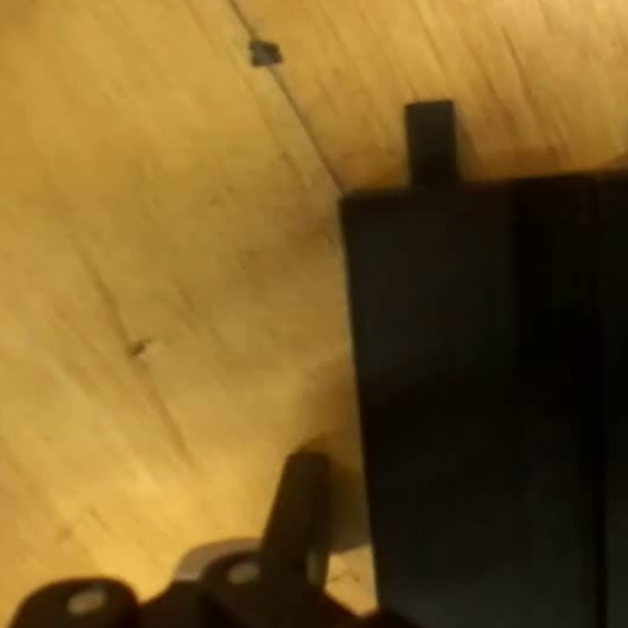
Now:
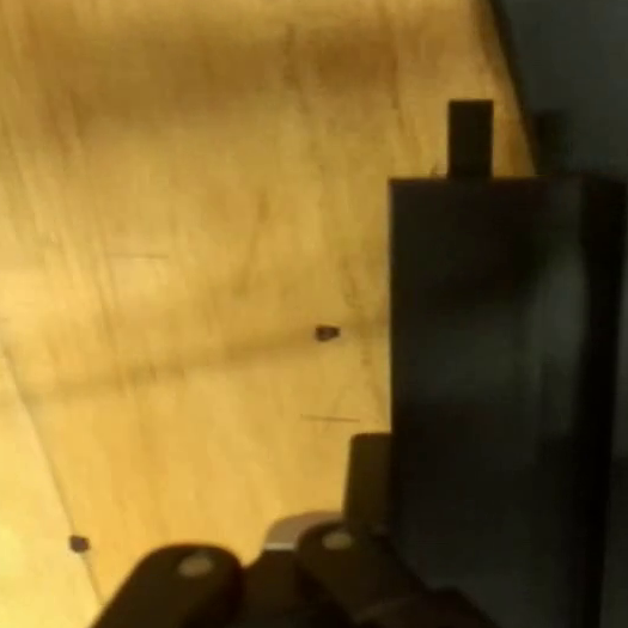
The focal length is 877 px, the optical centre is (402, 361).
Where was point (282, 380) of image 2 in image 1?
out of view
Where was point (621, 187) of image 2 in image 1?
moved
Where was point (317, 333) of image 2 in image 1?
out of view
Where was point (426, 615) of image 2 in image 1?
on the gripper
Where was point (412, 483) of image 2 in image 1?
moved
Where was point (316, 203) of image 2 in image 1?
out of view
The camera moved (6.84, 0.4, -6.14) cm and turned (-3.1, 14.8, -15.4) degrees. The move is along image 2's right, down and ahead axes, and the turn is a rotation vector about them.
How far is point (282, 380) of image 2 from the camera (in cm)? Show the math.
Match in image 1: out of view, so can't triangulate
Estimated depth ~ 22.2 cm
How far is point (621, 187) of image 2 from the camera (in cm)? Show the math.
Match in image 1: it moved, so can't triangulate
Estimated depth ~ 14.3 cm
